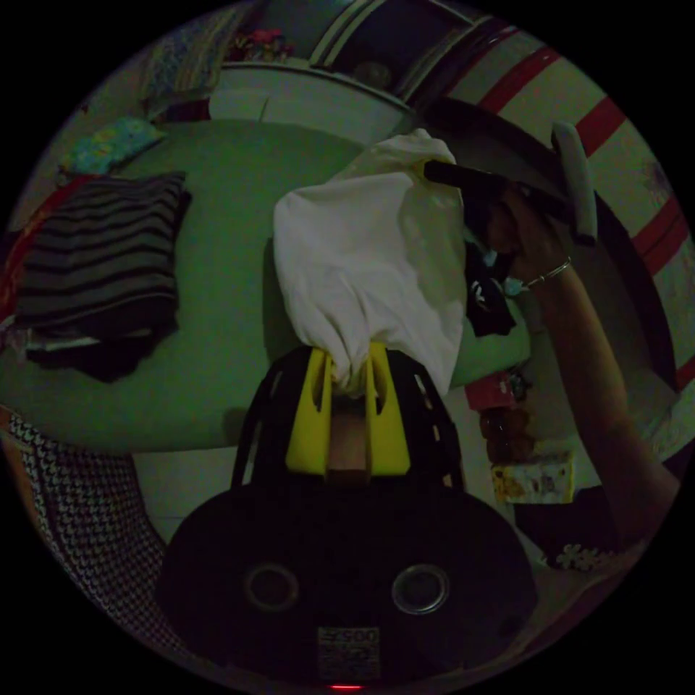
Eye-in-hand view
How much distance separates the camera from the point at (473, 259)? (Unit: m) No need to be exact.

That's 0.68 m.

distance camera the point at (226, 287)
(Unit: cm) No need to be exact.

That's 36 cm.

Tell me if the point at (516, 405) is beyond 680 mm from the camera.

Yep.

